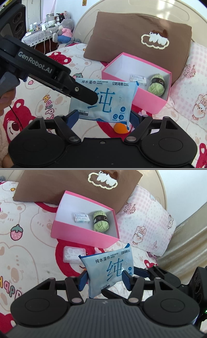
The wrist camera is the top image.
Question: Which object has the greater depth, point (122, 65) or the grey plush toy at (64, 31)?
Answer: grey plush toy at (64, 31)

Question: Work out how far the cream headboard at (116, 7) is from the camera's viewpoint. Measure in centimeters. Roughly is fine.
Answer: 51

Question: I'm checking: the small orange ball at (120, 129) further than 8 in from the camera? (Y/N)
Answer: Y.

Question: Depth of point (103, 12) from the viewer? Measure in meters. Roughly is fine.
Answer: 0.54

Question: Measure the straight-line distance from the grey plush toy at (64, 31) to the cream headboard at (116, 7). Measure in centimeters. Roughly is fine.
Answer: 71

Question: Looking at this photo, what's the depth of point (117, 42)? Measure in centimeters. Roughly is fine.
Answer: 50

